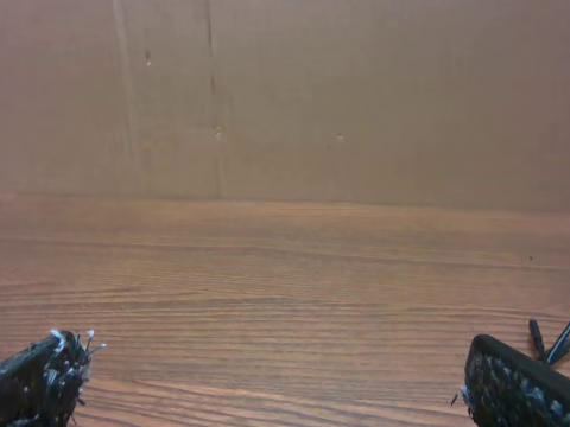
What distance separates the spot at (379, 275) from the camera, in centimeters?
About 44.5 centimeters
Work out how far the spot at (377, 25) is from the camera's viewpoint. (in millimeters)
About 522 millimeters
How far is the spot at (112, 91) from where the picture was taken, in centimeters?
About 60.0 centimeters
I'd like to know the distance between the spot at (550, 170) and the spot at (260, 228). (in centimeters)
About 44.2 centimeters
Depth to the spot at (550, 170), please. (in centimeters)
About 57.7 centimeters
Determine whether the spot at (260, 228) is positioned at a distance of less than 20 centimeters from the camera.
No
